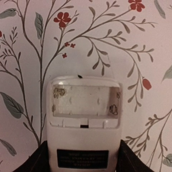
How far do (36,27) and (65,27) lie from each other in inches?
1.02

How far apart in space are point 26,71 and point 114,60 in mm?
74

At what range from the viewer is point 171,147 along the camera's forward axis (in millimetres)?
97

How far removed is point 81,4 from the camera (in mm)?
94

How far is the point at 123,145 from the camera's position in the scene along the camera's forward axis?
78 millimetres

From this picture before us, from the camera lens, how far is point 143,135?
0.096m

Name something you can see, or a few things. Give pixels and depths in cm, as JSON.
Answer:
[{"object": "dark label", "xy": [82, 158], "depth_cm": 7.2}]

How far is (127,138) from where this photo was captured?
96mm

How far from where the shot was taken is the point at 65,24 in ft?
0.309

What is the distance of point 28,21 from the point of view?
0.308ft

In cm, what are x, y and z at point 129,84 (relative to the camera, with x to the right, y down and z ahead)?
(3.5, -0.1, 9.5)

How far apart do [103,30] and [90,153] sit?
0.094 metres

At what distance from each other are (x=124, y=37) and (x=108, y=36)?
14 mm

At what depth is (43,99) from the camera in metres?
0.095

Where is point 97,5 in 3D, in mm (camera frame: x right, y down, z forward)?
(11, -73, 94)
